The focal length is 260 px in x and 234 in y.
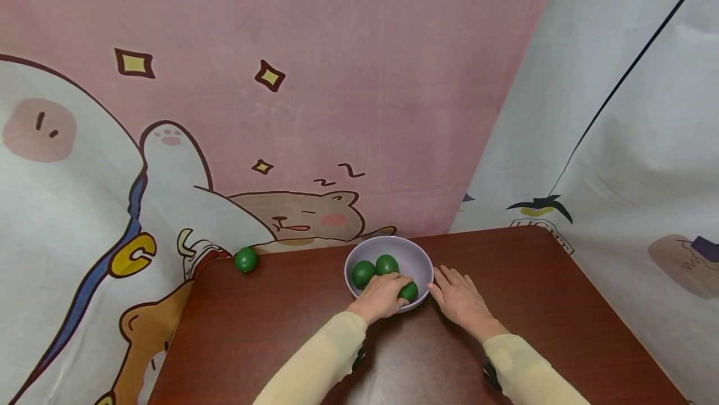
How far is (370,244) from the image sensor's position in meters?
0.671

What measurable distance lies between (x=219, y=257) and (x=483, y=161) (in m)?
0.767

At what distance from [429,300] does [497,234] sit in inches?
12.23

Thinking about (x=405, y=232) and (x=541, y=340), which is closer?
(x=541, y=340)

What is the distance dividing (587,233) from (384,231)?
47.2 cm

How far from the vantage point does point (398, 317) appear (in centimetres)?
61.5

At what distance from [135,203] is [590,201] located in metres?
0.963

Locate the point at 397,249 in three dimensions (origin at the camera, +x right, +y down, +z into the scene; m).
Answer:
(0.116, 0.126, 0.671)

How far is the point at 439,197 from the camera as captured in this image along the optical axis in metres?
0.623

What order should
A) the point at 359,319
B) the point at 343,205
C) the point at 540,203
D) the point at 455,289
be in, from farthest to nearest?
the point at 540,203 > the point at 343,205 > the point at 455,289 > the point at 359,319

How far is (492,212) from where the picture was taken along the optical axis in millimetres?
698

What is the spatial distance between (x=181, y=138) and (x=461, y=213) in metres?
0.635

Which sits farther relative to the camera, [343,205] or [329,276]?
[329,276]

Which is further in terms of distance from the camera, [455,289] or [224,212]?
[224,212]

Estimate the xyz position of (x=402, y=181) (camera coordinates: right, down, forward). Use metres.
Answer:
(0.107, -0.052, 0.563)

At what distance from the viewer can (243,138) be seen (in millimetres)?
441

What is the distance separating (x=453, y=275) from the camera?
59.0 centimetres

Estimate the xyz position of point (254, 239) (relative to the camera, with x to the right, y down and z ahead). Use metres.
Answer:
(-0.270, 0.109, 0.732)

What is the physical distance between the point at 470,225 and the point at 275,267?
22.37 inches

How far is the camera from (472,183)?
0.590 metres

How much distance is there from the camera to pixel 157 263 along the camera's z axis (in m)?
0.593

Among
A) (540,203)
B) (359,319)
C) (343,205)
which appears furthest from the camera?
(540,203)

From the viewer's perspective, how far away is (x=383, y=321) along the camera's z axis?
24.17 inches
